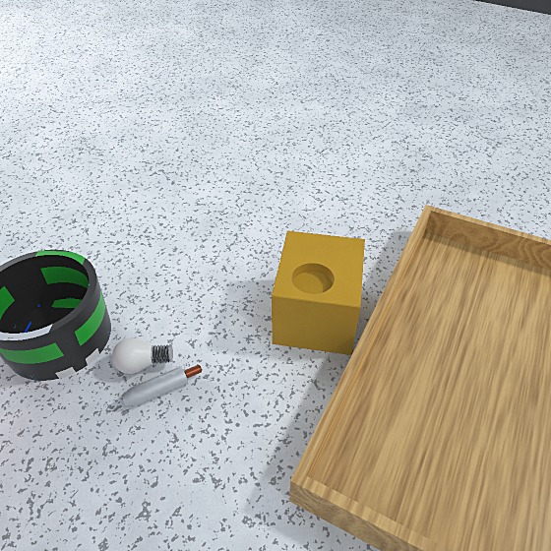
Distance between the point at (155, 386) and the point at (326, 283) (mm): 124 millimeters
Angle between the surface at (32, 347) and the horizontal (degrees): 87°
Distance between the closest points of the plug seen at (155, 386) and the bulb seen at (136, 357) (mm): 5 millimeters
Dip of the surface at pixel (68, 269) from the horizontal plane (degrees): 87°
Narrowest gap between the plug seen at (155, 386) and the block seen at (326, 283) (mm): 51 millimeters
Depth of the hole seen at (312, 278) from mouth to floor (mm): 8 millimeters
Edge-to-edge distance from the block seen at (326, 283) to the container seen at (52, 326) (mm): 111 millimeters
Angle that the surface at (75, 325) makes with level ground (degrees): 87°
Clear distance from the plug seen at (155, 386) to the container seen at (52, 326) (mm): 40 millimeters
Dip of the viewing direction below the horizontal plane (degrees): 46°
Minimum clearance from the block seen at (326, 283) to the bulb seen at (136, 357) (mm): 66 millimeters
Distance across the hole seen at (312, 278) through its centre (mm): 27 millimeters
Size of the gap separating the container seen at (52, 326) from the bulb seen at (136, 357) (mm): 15 millimeters
